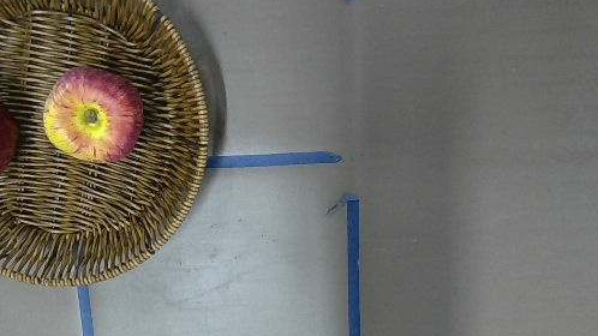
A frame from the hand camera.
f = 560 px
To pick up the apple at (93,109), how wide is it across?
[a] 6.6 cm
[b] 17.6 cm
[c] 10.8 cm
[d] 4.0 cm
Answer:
a
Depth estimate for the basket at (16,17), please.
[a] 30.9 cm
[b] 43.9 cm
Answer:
b
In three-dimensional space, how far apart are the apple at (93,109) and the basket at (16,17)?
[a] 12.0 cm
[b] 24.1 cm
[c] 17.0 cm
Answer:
a
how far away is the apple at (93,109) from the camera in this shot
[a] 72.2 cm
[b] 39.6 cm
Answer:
b
